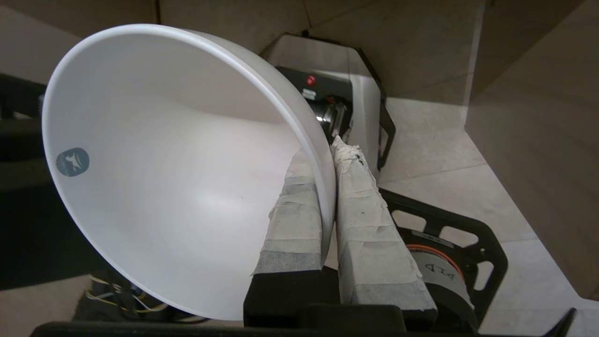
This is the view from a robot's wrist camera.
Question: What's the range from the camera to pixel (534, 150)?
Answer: around 0.491 m

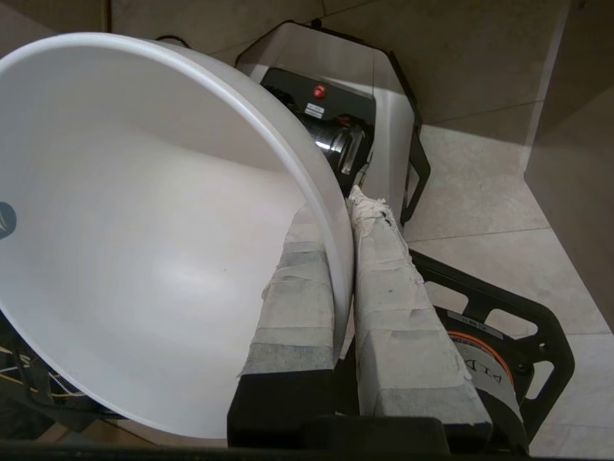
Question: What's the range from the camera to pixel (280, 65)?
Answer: around 0.934 m

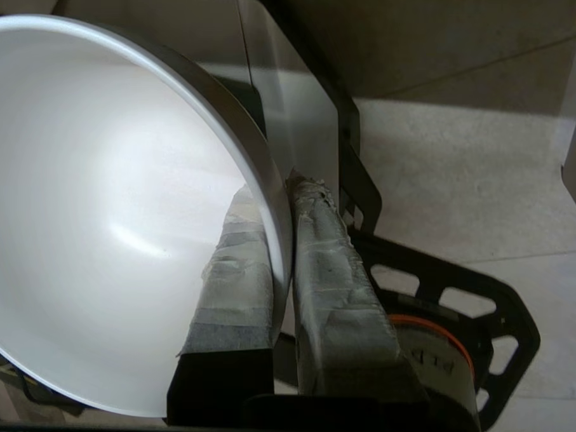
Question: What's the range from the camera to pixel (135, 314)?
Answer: around 0.145 m

